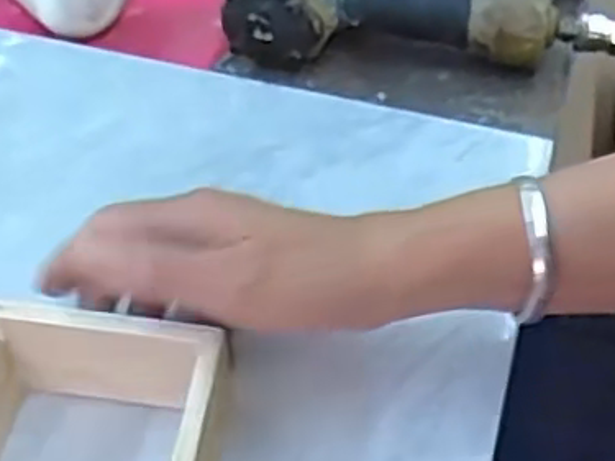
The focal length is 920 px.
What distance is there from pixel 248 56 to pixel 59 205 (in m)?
0.16

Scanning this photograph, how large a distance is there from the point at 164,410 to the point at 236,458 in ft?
0.14

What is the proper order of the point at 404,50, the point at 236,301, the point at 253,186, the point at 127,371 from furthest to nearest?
1. the point at 404,50
2. the point at 253,186
3. the point at 127,371
4. the point at 236,301

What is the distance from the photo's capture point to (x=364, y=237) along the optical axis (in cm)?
36.4

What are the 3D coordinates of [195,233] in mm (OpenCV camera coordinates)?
(-44, 1, 364)

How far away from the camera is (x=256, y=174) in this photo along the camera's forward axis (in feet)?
1.65

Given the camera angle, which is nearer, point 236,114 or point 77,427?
point 77,427

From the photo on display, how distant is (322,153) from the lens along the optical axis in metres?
0.51

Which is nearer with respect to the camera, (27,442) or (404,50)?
(27,442)

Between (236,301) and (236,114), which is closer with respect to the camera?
(236,301)

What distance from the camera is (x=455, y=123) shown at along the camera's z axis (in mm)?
526

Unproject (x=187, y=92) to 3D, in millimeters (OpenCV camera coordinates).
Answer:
(-70, -81, 541)

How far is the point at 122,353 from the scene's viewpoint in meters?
0.38

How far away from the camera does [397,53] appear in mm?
569

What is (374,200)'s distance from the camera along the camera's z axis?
494mm

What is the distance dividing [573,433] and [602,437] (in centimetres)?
3.2

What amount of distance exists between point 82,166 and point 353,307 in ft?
0.70

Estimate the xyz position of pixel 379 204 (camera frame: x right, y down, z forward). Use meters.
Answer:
(0.039, -0.014, 0.495)

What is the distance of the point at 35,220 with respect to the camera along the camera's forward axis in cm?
48.1

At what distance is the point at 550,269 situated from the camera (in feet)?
1.17

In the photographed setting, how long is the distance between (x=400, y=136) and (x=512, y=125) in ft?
0.23

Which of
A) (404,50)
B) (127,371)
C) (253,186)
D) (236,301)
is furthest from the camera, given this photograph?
(404,50)

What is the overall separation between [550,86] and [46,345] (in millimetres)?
341
